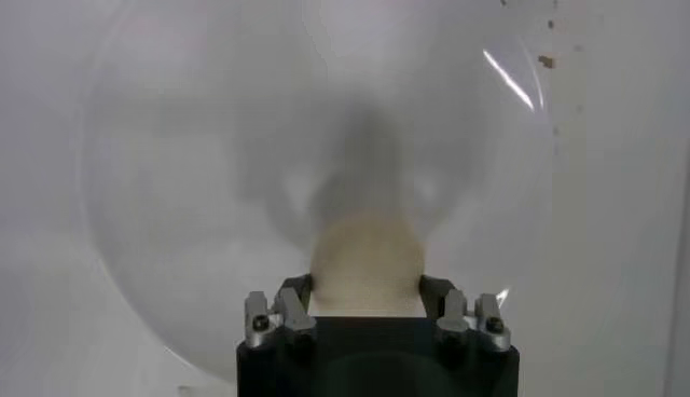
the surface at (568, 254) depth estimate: 298 mm
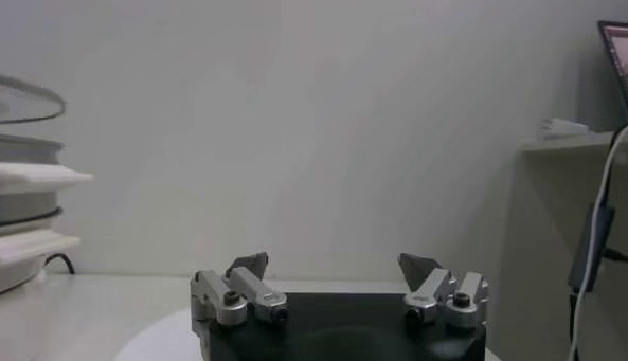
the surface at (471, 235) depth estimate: 729 mm
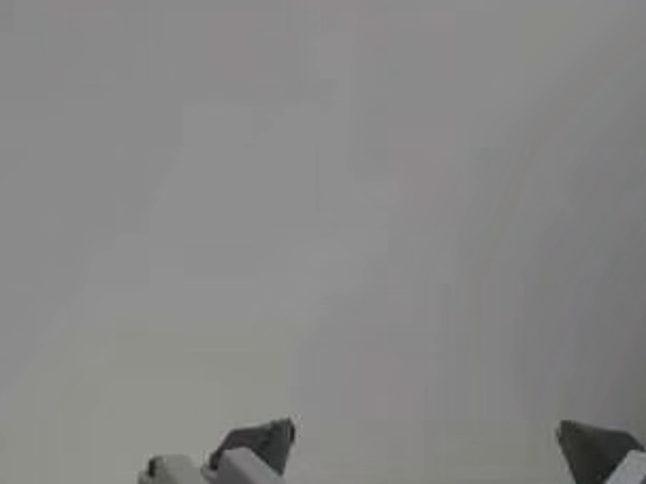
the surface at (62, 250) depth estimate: 662 mm
